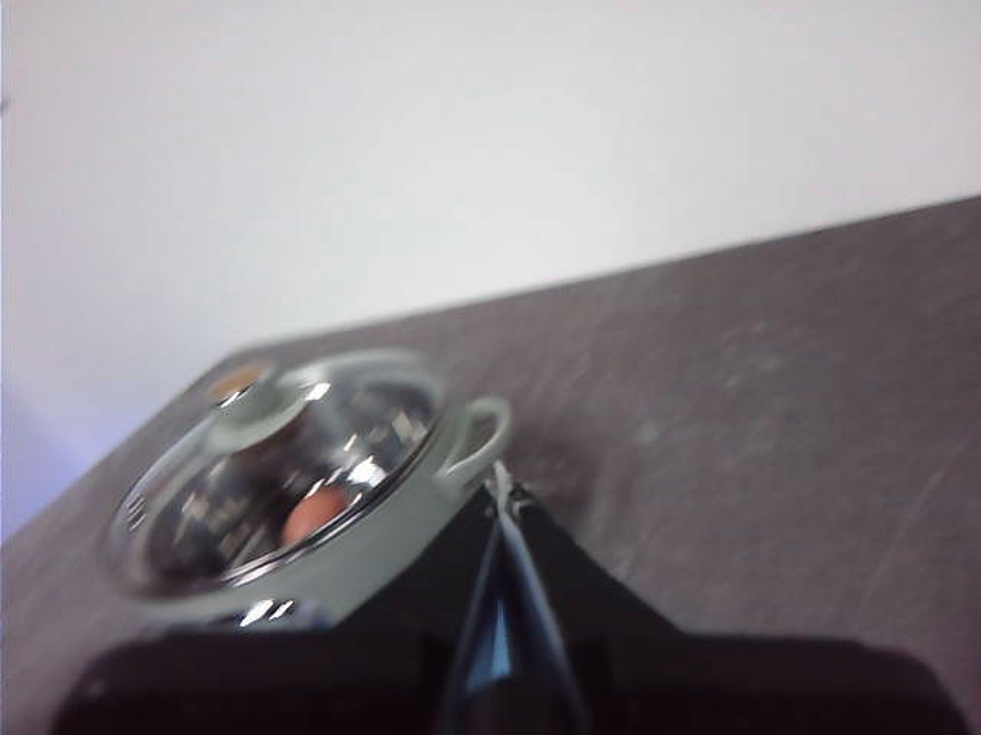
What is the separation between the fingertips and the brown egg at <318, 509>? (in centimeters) 36.6 centimeters from the fingertips.
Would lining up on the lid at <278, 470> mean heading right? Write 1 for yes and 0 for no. 0
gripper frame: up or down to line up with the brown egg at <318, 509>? Go down.
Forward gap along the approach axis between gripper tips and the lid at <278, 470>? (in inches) About 13.7 inches, forward only.
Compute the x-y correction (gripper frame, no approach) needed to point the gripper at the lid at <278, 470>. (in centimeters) You'd move 17.0 centimeters left and 19.3 centimeters down.
